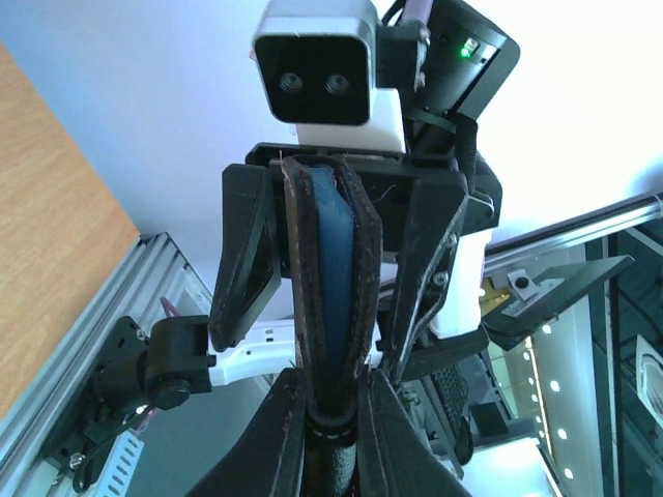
Find the real distance, not the image one, between the point at <403, 282> and the point at <282, 385>. Measure in mm. Number only.
72
Give the depth of the point at <131, 435> relative to the camera. Measure in mm. Number only.
487
Who's farther from the camera here, the point at <134, 380> or the point at <311, 276>?
point at <134, 380>
How much further from the camera does the point at <53, 285> appear to be than the point at <403, 282>? Measure in mm. Number only.
319
How far from the camera would you say the point at <415, 387> is? Measure in mm. Number only.
687
What's the camera's distance to the point at <282, 385>? Measure in mm. Number only.
82
